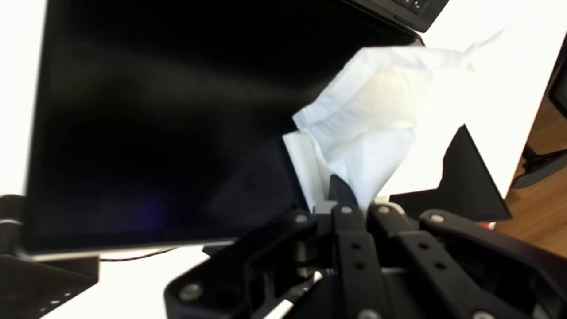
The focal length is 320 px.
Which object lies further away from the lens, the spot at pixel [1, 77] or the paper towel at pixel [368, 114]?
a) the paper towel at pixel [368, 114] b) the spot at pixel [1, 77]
b) the spot at pixel [1, 77]
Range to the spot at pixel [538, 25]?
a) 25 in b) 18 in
b) 18 in
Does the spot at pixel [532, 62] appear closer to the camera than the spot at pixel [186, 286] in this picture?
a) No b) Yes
a) No
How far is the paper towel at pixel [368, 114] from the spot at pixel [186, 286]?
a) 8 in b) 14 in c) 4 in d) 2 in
c) 4 in
